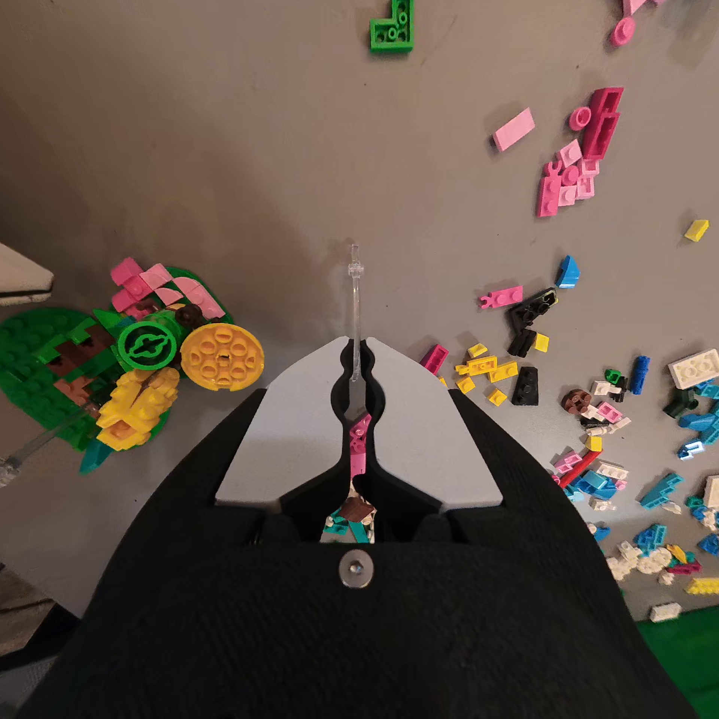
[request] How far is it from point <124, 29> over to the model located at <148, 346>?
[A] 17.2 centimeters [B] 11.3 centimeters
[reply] B
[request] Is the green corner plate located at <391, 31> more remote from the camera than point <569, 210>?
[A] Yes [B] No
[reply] B
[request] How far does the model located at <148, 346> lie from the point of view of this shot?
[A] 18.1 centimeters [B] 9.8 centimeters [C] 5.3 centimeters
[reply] B
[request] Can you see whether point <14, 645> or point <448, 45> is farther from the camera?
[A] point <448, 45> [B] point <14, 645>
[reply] B
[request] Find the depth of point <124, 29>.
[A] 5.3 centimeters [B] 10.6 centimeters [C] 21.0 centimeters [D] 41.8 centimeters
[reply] B
